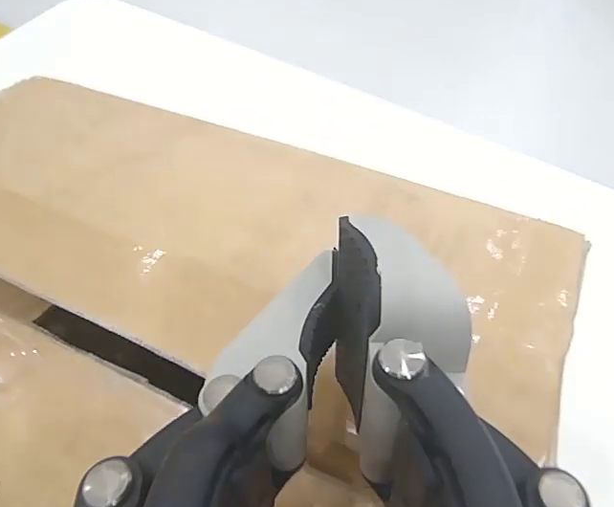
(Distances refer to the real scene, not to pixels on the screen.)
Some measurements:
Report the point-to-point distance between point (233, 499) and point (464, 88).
60 inches.
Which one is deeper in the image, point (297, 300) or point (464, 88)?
Point (464, 88).
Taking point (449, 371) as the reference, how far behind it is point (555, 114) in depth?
48 inches.
